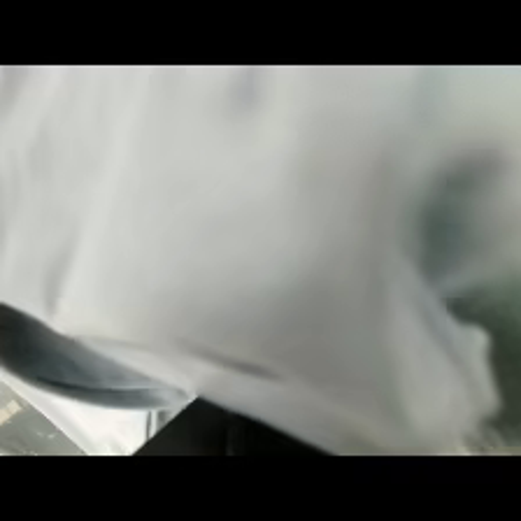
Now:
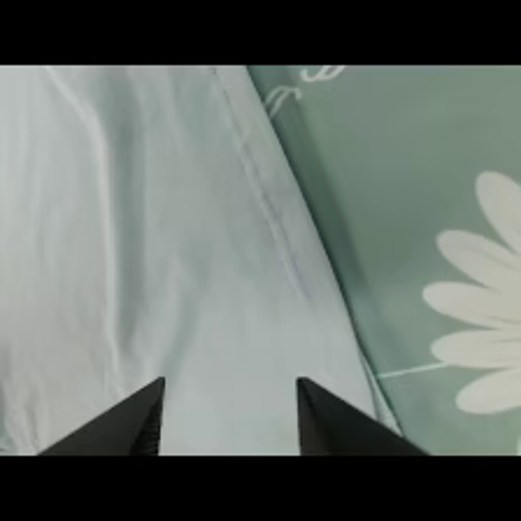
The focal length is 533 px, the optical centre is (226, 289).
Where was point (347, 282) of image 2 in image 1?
out of view
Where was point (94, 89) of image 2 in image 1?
out of view
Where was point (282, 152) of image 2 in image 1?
out of view
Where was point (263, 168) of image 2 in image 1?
out of view
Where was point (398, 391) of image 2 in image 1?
out of view
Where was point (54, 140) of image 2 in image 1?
out of view
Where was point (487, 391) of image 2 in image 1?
out of view
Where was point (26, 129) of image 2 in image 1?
out of view
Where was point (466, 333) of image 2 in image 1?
out of view
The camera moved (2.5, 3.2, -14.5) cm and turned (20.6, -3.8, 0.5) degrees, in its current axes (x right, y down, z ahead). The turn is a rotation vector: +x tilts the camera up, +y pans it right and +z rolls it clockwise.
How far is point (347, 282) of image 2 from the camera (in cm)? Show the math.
Same point in image 1: out of view, so can't triangulate
Estimated depth ≈ 21.7 cm
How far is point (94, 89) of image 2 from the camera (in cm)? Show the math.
Same point in image 1: out of view, so can't triangulate
Estimated depth ≈ 27.4 cm
